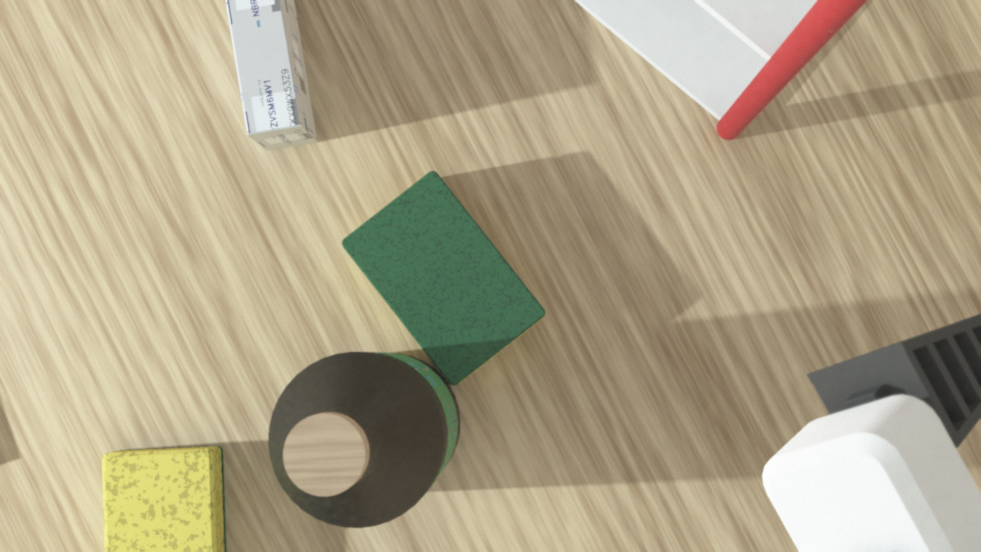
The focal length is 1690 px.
A string stretched from the spot at (331, 161) to the bottle at (362, 436) would measure 32.9 cm.
Measured from the camera, the spot at (912, 533) is 42.6 cm away.
Of the spot at (461, 232) and the bottle at (362, 436), the camera is closer to the bottle at (362, 436).
The sponge at (443, 278) sits 88.3 cm from the camera.
